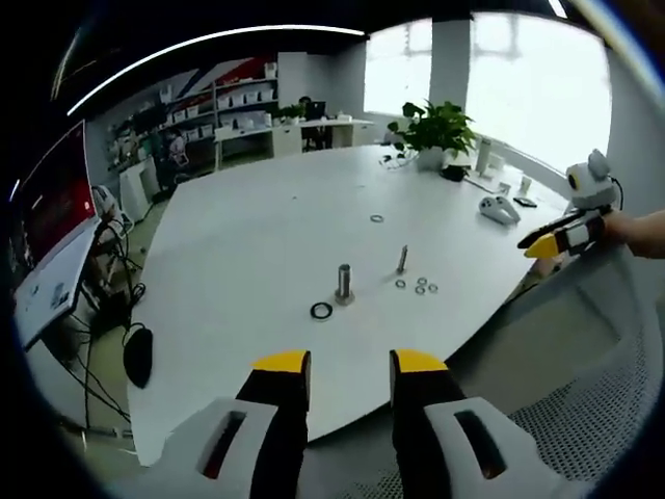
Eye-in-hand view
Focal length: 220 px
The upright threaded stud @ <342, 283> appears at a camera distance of 13.1 inches.
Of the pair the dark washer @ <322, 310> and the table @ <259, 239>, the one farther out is the table.
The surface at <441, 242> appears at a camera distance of 19.7 inches.
